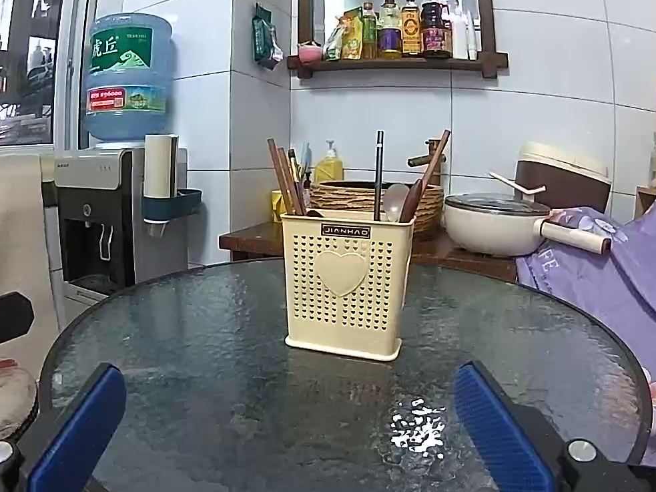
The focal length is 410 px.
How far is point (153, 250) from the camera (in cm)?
114.8
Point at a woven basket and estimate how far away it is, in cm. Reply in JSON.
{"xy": [330, 195], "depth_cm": 104.8}
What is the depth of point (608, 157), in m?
1.039
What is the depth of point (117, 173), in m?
0.992
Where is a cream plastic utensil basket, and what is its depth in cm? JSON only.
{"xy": [346, 262], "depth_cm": 43.1}
